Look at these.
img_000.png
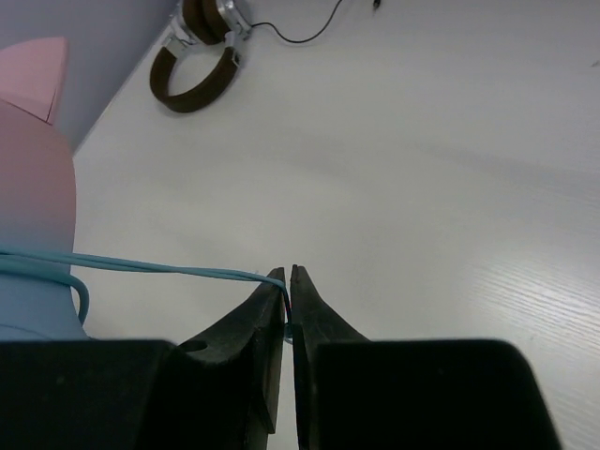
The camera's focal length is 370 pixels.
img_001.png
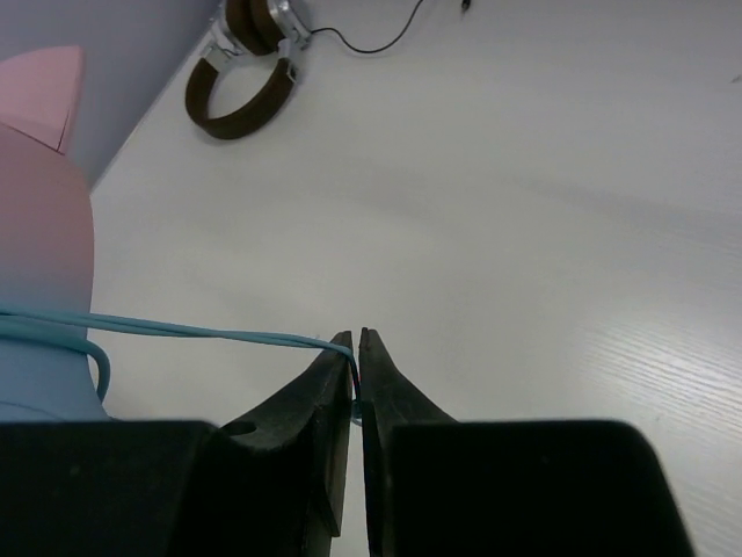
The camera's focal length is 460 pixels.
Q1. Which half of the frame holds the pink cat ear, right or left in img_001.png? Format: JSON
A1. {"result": "left"}

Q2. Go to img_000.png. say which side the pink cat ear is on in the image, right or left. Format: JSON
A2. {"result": "left"}

